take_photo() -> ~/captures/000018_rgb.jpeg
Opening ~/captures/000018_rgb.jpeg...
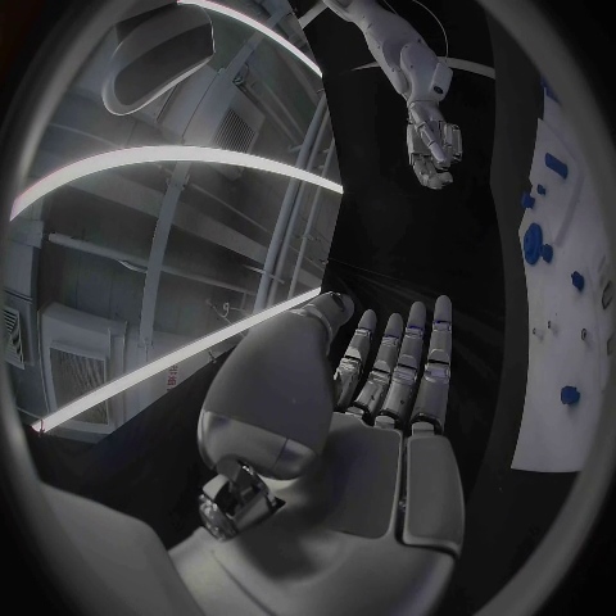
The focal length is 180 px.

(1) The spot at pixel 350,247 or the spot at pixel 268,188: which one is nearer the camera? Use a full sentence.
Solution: Between the spot at pixel 268,188 and the spot at pixel 350,247, the nearer to the camera turns out to be the spot at pixel 350,247.
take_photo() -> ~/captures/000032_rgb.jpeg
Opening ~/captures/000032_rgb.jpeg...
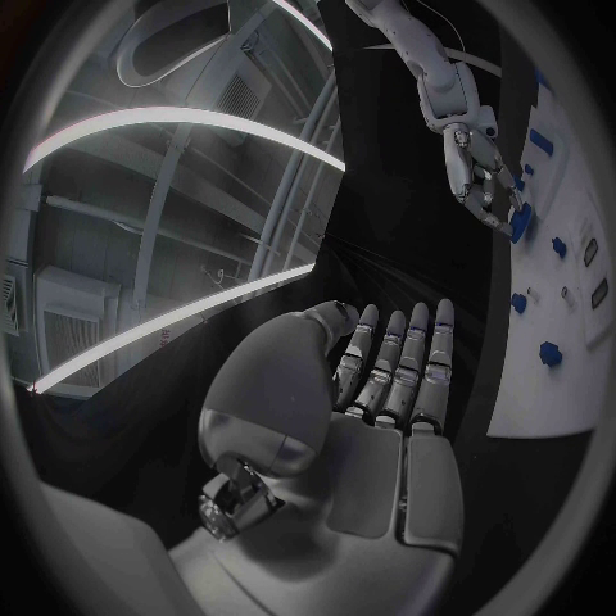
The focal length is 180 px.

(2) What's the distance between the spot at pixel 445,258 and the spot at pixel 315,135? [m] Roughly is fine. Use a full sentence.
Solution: In the real scene, the spot at pixel 445,258 and the spot at pixel 315,135 are separated by 2.5 metres, point to point.
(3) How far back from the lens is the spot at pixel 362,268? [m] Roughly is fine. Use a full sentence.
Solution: The image puts the spot at pixel 362,268 at a depth of 1.2 metres.
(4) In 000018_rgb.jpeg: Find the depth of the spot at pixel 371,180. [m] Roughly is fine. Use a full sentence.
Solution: The spot at pixel 371,180 appears at a camera distance of 1.2 metres.
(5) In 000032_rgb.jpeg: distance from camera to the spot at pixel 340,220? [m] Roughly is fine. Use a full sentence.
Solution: Relative to the camera, the spot at pixel 340,220 sits at a depth of 1.5 metres.
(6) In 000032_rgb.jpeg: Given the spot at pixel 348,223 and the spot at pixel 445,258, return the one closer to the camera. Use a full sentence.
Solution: In the depth comparison of the spot at pixel 348,223 and the spot at pixel 445,258, the closer one is the spot at pixel 445,258.
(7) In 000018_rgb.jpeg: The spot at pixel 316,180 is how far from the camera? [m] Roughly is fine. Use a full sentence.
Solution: The depth of the spot at pixel 316,180 is 1.8 metres.
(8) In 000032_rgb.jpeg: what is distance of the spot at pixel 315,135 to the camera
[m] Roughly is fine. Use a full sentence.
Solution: Along the camera's viewing axis, the spot at pixel 315,135 is 2.3 metres out.
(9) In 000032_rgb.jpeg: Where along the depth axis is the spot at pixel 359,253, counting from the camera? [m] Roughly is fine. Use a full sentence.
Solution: The camera is separated from the spot at pixel 359,253 by 1.3 metres.
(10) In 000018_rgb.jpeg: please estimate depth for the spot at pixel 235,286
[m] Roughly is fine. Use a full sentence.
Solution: Seen from the camera, the spot at pixel 235,286 lies at a depth of 2.4 metres.
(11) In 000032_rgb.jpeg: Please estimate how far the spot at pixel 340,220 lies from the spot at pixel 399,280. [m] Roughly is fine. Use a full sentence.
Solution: distance from the spot at pixel 340,220 to the spot at pixel 399,280 is roughly 0.7 metres
